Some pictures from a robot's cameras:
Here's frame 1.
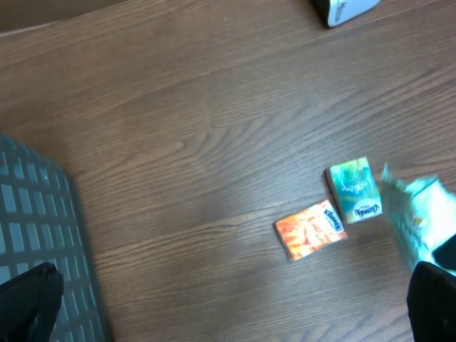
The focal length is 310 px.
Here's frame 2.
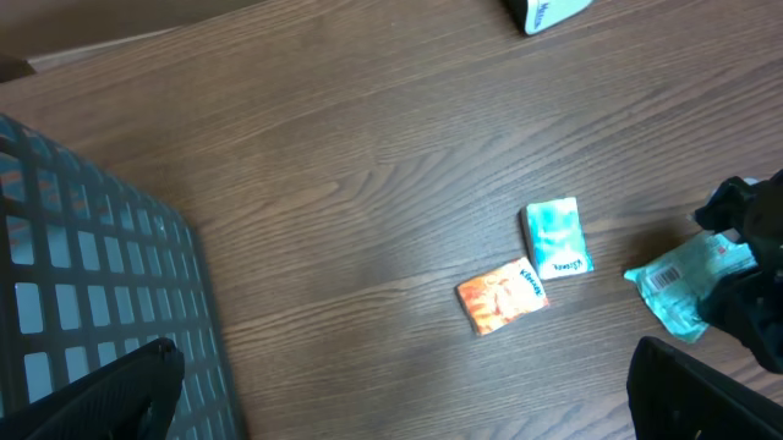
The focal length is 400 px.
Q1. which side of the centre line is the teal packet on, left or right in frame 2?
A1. right

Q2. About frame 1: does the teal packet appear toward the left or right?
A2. right

